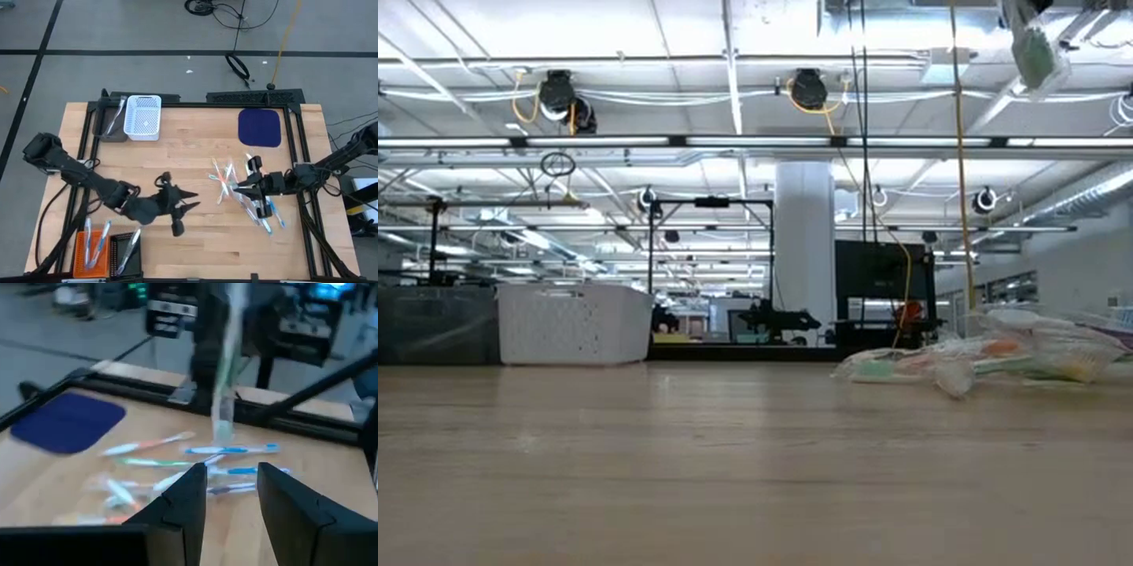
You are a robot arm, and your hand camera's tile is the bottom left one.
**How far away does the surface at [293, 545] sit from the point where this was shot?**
Roughly 6.9 centimetres

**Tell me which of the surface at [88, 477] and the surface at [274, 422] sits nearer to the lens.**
The surface at [88, 477]

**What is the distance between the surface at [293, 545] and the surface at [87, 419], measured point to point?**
Roughly 56.5 centimetres

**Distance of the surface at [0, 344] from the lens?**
Roughly 320.8 centimetres

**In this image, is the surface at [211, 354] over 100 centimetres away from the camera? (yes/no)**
No

